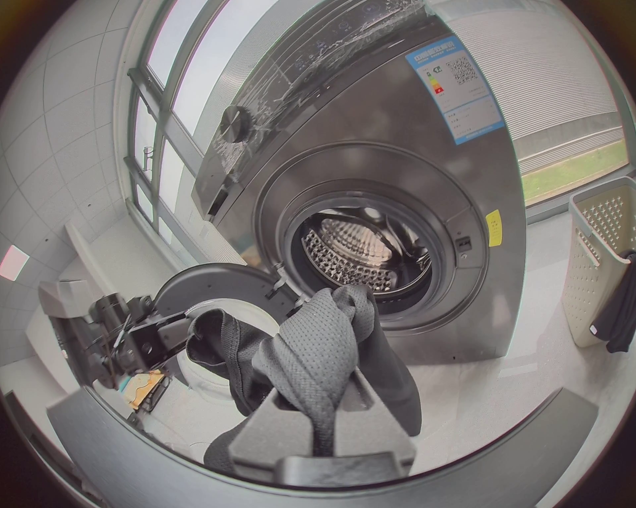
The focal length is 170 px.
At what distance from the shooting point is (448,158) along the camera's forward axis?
147 mm

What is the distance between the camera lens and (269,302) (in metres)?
0.41

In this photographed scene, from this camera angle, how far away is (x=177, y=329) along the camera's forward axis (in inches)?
6.13

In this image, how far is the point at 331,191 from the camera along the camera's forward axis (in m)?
0.24

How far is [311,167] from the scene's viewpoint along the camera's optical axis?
0.745ft

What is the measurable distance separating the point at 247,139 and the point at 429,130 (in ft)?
0.79

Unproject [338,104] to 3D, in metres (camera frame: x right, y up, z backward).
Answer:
(0.023, 0.169, -0.156)

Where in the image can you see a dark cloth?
[619, 307]

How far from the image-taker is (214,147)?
0.26 meters

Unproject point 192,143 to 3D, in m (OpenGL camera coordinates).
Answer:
(-1.017, 0.900, -1.058)

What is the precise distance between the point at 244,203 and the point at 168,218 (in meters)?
2.60

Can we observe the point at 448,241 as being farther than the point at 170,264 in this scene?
No

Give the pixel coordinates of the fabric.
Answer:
(318, 352)

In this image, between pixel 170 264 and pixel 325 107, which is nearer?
pixel 325 107

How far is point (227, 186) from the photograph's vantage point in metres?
0.30

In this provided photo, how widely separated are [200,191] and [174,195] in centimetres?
202.5

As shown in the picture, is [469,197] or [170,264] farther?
[170,264]

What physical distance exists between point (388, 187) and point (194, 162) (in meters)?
1.49

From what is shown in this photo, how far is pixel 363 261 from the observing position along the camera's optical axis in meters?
0.59
